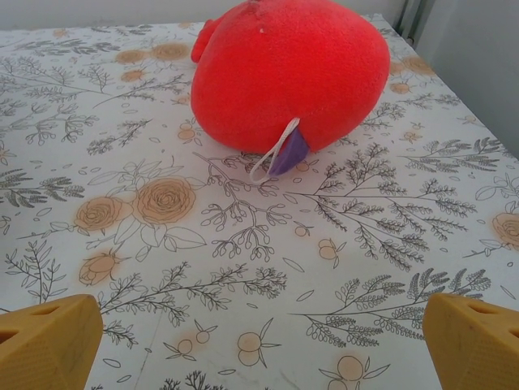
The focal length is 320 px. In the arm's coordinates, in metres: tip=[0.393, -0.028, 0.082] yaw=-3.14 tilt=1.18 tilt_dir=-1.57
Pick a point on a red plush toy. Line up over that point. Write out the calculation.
Red plush toy: pixel (292, 73)
Where the gripper would land: (261, 369)
Error right in the picture ≈ 0.015 m
Error up in the picture ≈ 0.120 m
Picture right, in the arm's axes = (cos(yaw), sin(yaw)) = (cos(-3.14), sin(-3.14)) = (-1.000, -0.002)
Picture up, in the arm's axes = (-sin(yaw), cos(yaw)) = (0.002, -1.000)
Move = error right × picture right + error up × picture up = 0.015 × (-1.000, -0.002) + 0.120 × (0.002, -1.000) = (-0.015, -0.120) m
Goal = tip + move = (0.393, -0.028) + (-0.015, -0.120) = (0.378, -0.148) m
Length of the move = √((-0.015)² + (-0.120)²) = 0.121 m
Lined up before the move (within 0.02 m)? 0.121 ≥ 0.02, so no
